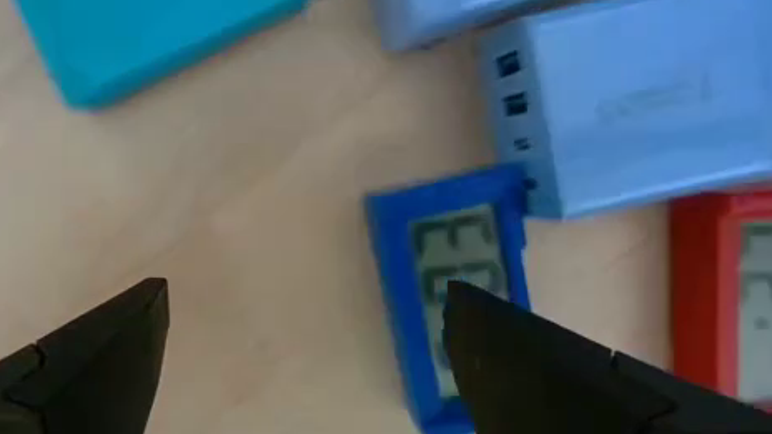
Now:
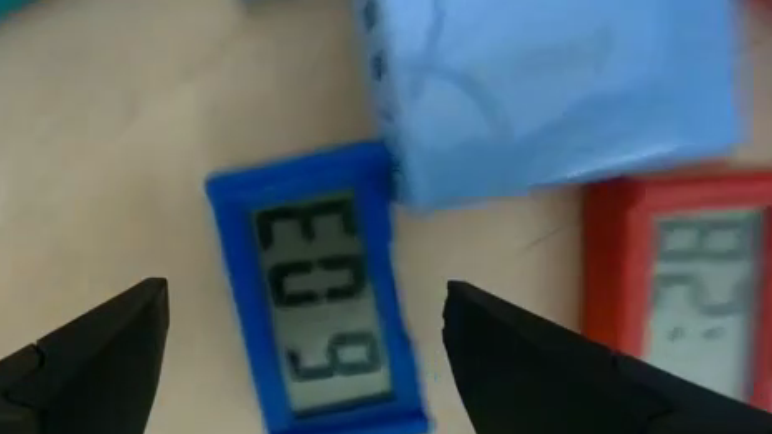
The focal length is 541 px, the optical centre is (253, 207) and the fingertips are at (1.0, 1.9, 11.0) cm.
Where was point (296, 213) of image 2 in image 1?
[444, 225]
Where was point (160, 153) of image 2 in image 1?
[318, 178]
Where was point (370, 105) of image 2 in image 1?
[496, 138]
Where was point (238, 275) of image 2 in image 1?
[395, 277]
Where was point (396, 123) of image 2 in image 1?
[541, 148]
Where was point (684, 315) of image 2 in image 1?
[768, 307]
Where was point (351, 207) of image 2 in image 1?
[489, 220]
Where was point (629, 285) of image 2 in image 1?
[721, 280]
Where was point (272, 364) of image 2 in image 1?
[424, 355]
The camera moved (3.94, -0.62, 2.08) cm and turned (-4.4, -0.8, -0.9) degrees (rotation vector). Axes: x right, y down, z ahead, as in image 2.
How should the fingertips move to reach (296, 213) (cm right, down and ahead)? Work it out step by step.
Match in image 1: (444, 225)
Lens distortion: small
With the camera's turn undone = (444, 225) rotated by (4.4, 0.8, 0.9) degrees = (453, 186)
Shift in x = 453 - 296 = 157 px
Pixels from centre = 453 - 253 = 200 px
Depth = (focal length × move right - pixels from centre × move ahead) / shift = (541 × 3.94 - 200 × 2.08) / 157 = (2131.54 - 416) / 157 = 1715.54 / 157 = 10.9 cm
Right of the camera = (x - centre x) × depth / focal length = (296 - 253) × 10.9 / 541 = 0.9 cm
Down from the camera = (y - centre y) × depth / focal length = (213 - 207) × 10.9 / 541 = 0.1 cm
From the fingertips = (right, down, depth) - fingertips = (0.9, 0.1, 10.9) - (1.0, 1.9, 11.0) = (-0.1, -1.8, -0.1) cm
If I closed now, would that point be between the fingertips? maybe
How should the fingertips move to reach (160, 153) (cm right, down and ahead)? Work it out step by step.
Match in image 1: (318, 178)
Lens distortion: small
With the camera's turn undone = (318, 178) rotated by (4.4, 0.8, 0.9) degrees = (327, 137)
Shift in x = 327 - 160 = 167 px
Pixels from centre = 327 - 253 = 74 px
Depth = (focal length × move right - pixels from centre × move ahead) / shift = (541 × 3.94 - 74 × 2.08) / 167 = (2131.54 - 153.92) / 167 = 1977.62 / 167 = 11.8 cm
Right of the camera = (x - centre x) × depth / focal length = (160 - 253) × 11.8 / 541 = -2.0 cm
Down from the camera = (y - centre y) × depth / focal length = (153 - 207) × 11.8 / 541 = -1.2 cm
From the fingertips = (right, down, depth) - fingertips = (-2.0, -1.2, 11.8) - (1.0, 1.9, 11.0) = (-3.0, -3.1, 0.8) cm
If I closed now, would that point be between the fingertips? no
